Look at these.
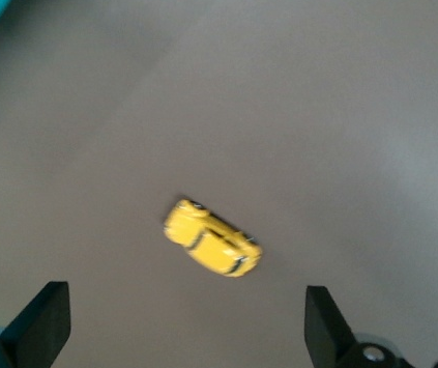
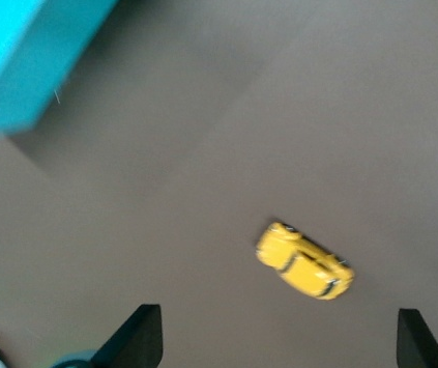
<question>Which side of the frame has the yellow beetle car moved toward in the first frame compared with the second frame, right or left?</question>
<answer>left</answer>
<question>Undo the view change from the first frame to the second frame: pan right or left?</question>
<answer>right</answer>
